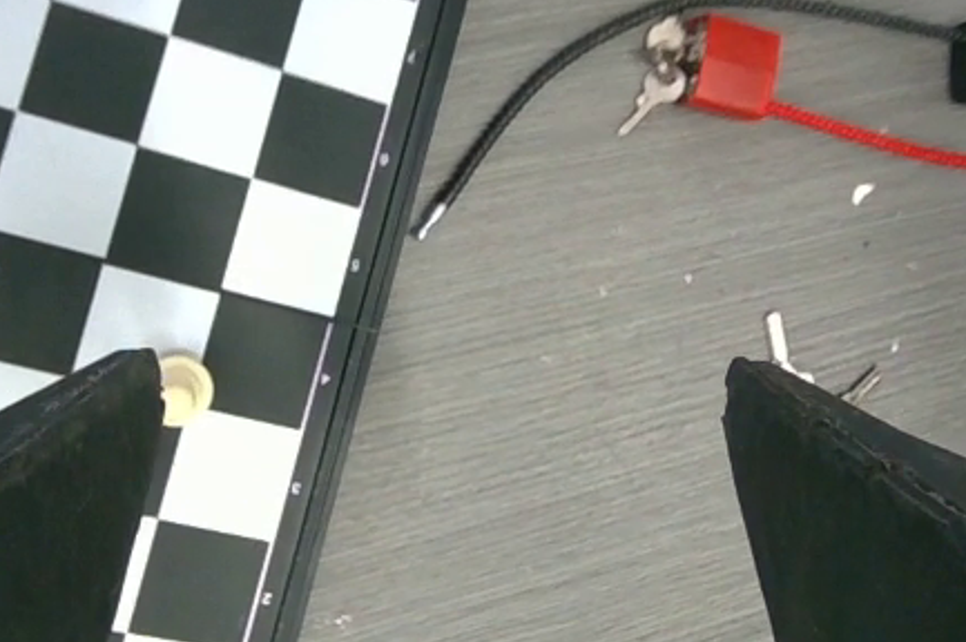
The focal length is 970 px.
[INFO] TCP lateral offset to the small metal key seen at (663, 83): 0.080 m right
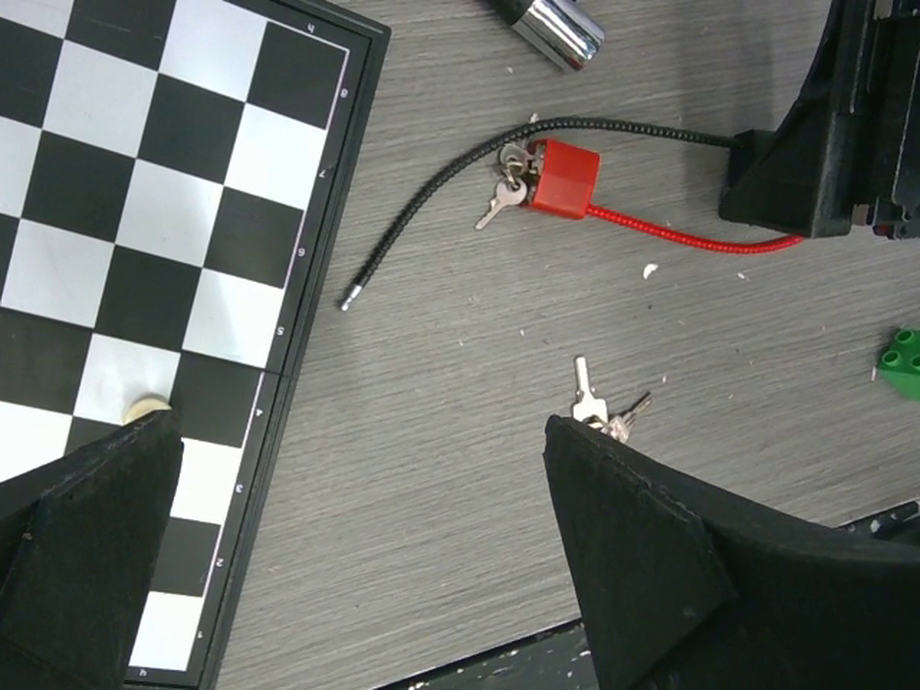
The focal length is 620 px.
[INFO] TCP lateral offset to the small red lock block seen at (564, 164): 0.096 m right
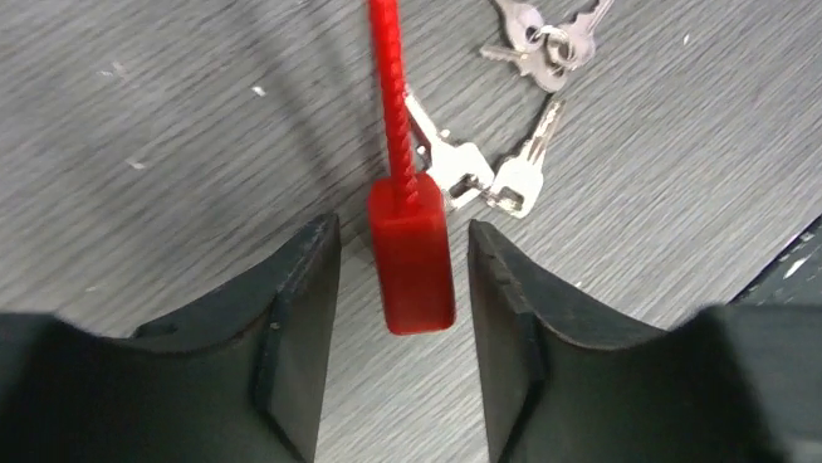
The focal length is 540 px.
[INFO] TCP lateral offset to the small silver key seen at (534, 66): 0.041 m right
